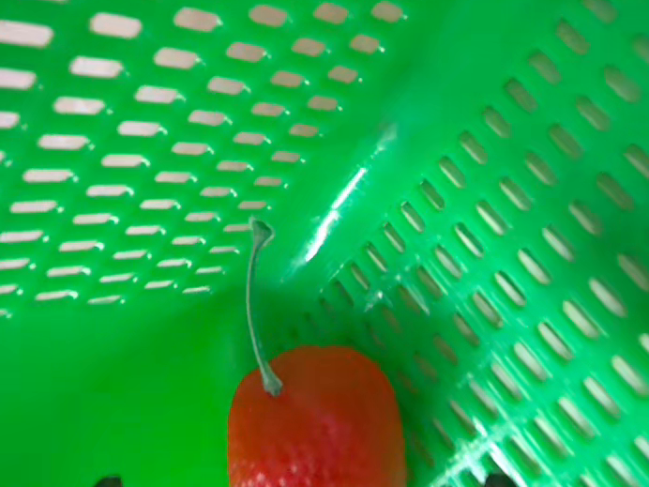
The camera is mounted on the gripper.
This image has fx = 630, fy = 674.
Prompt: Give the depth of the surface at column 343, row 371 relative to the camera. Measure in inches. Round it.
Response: Its depth is about 6 inches.

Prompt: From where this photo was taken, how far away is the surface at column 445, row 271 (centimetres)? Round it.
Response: Roughly 14 centimetres from the viewpoint.

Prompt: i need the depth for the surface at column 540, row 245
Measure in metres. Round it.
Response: Estimated at 0.13 metres.

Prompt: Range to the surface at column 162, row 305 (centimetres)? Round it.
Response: 15 centimetres, roughly.

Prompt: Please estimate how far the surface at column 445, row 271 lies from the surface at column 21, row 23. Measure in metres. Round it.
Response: Straight line: 0.10 metres.

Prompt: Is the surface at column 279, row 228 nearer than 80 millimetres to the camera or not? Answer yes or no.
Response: no

